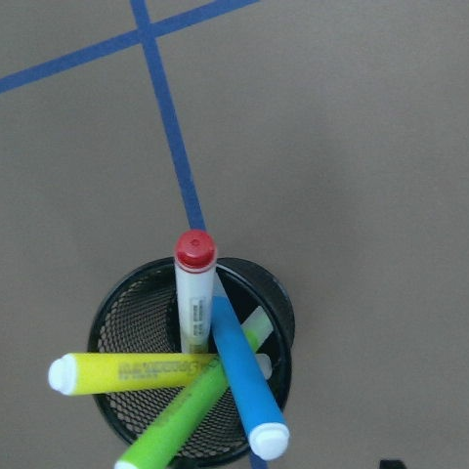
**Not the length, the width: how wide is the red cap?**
Close to 0.6 inches.

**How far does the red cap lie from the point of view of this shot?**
Roughly 6.4 inches.

